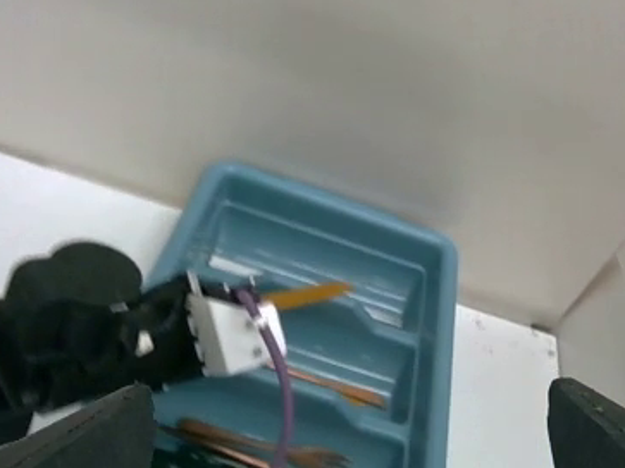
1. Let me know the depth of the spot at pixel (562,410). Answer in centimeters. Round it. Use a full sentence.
The camera is separated from the spot at pixel (562,410) by 13 cm.
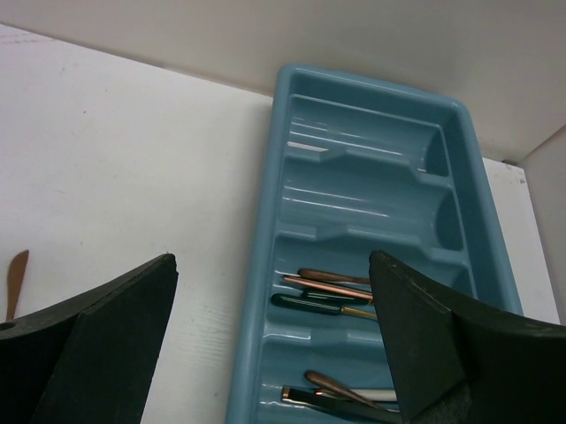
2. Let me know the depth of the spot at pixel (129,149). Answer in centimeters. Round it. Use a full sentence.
The camera is separated from the spot at pixel (129,149) by 49 cm.
